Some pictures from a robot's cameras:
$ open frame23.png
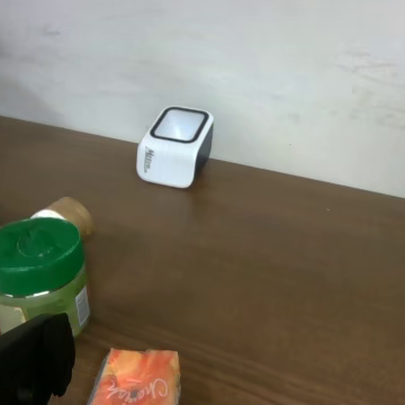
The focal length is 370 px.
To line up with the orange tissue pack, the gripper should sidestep left.
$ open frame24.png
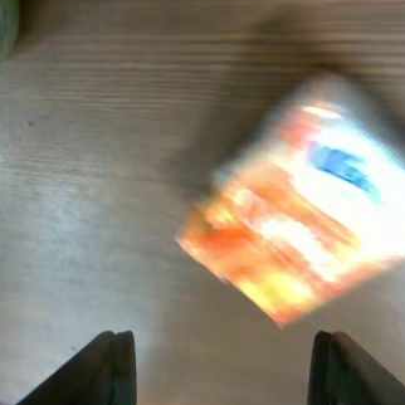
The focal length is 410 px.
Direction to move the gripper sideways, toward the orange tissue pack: right.
